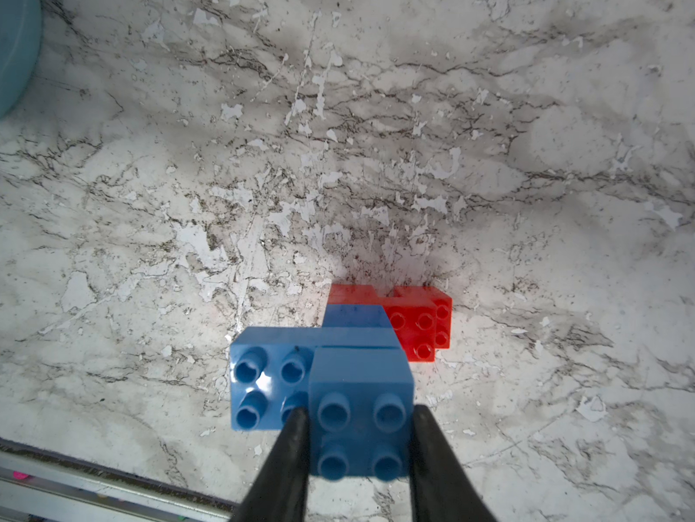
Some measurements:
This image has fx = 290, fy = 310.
depth of pixel (563, 194)
I need it in m. Roughly is fine. Leave out the unit.

0.22

Seen from the camera, which is farther off, pixel (279, 462) or pixel (521, 413)?

pixel (521, 413)

how far apart pixel (549, 379) and pixel (565, 346)
I need it in m. Roughly is fine. Leave out the unit.

0.03

What's the distance to pixel (164, 66) from the camera position? I need it in m. Roughly is fine. Leave out the unit.

0.20

Can you tell how far pixel (565, 346) is from the camera? I need it in m. Roughly is fine. Leave out the unit.

0.23

Distance from camera to pixel (583, 414): does it exceed 0.5 m? Reply YES or NO.

NO

